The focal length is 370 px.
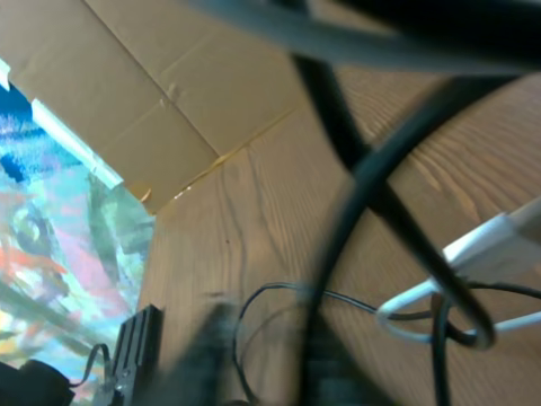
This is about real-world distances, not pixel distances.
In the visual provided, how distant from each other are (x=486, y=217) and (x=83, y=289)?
3.075ft

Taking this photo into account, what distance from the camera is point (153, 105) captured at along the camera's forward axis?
0.736 metres

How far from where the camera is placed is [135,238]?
2.903 ft

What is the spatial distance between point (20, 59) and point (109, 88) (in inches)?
6.41

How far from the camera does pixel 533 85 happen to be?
1.319 feet

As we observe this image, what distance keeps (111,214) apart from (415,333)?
74.6cm

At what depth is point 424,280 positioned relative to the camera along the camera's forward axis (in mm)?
314

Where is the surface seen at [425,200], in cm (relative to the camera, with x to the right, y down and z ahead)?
(15.7, -0.3, 37.6)

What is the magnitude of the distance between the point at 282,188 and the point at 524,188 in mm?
320

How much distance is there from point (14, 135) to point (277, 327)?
0.693 m

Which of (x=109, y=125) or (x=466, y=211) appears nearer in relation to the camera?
(x=466, y=211)

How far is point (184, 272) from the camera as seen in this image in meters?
0.566

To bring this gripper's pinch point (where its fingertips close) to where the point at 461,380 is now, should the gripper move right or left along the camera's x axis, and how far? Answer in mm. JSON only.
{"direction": "right", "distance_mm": 130}

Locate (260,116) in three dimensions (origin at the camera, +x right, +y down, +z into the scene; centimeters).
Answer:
(-2.1, -18.4, 77.9)

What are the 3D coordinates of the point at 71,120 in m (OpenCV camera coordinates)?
(-0.406, -0.169, 0.726)

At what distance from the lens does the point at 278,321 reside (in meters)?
0.377

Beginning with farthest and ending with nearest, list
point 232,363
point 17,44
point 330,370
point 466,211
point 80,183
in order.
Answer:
point 80,183 → point 17,44 → point 232,363 → point 466,211 → point 330,370

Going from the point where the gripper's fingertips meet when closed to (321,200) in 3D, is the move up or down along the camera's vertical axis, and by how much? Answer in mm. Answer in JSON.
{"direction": "up", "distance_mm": 38}

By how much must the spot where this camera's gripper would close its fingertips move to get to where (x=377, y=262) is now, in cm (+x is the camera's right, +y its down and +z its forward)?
(10.6, 2.3, 26.3)

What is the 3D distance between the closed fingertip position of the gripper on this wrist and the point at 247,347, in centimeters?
30.6

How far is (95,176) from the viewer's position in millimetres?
794

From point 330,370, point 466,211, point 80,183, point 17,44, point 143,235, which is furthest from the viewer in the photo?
point 143,235

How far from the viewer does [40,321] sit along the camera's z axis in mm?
967

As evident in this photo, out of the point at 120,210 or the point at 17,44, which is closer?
the point at 17,44

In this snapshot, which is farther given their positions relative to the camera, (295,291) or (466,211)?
(295,291)

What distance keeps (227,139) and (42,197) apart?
0.438 metres

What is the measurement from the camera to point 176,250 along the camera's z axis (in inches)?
24.98
